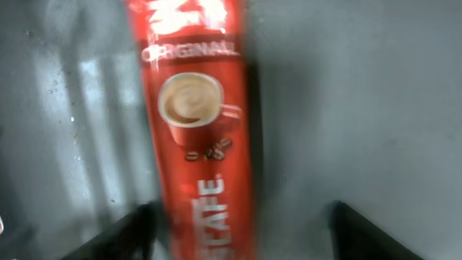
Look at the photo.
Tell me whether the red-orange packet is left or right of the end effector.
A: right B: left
B: left
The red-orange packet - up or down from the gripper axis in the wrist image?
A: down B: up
B: up
